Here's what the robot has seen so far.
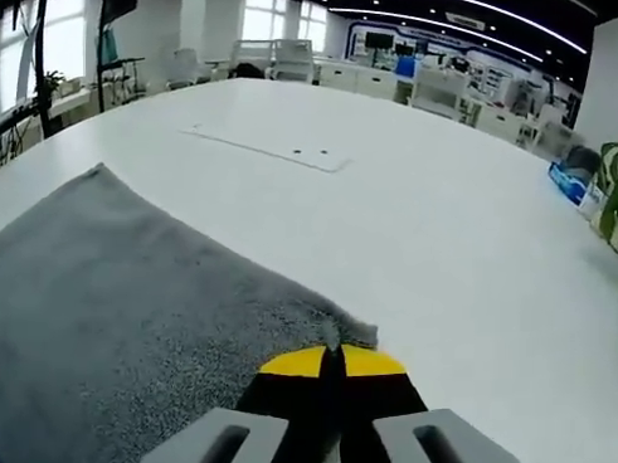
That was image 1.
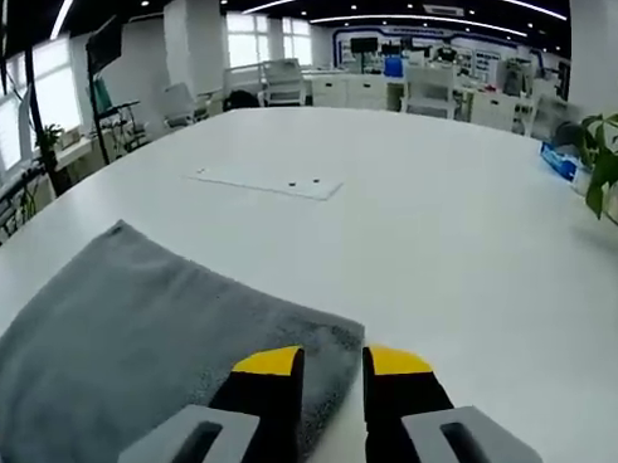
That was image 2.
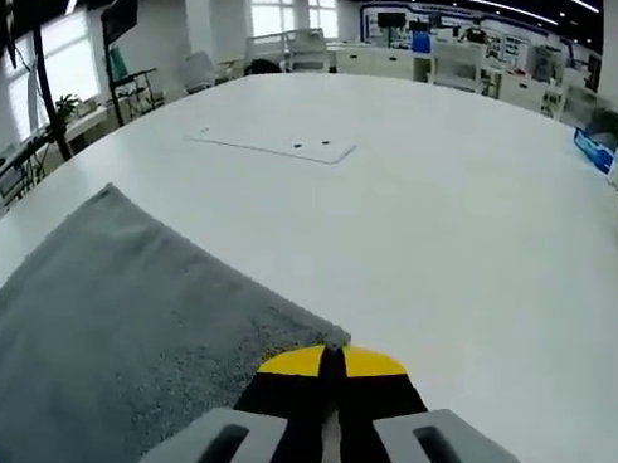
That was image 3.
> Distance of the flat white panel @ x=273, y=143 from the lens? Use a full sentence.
The photo places the flat white panel @ x=273, y=143 at a depth of 32.6 cm.
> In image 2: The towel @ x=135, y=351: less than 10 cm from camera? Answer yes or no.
no
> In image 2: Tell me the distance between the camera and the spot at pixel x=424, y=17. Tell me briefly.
The spot at pixel x=424, y=17 sits 433.2 cm from the camera.
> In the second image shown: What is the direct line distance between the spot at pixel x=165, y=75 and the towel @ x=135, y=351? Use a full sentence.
The towel @ x=135, y=351 lies at a distance from the spot at pixel x=165, y=75 of about 542.0 cm.
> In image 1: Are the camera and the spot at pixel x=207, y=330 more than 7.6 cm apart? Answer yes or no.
yes
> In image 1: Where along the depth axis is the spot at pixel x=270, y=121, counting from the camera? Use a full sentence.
The distance from the camera to the spot at pixel x=270, y=121 comes out to 42.7 cm.
